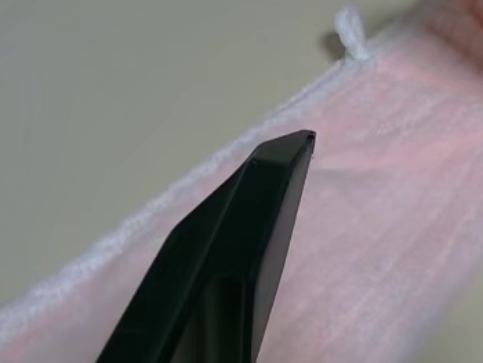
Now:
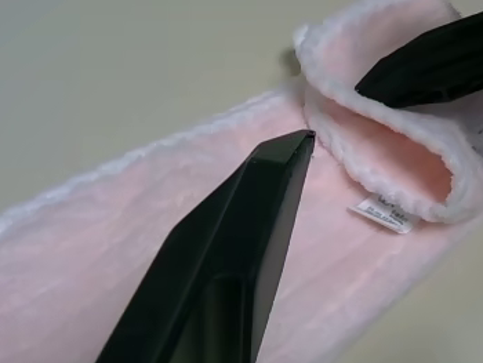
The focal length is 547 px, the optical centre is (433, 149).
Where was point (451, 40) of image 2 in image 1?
moved
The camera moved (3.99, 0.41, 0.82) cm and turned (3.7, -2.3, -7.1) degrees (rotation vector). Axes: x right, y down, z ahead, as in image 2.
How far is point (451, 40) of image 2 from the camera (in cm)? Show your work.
In image 1: it moved, so can't triangulate
Depth by eye ≈ 26.5 cm
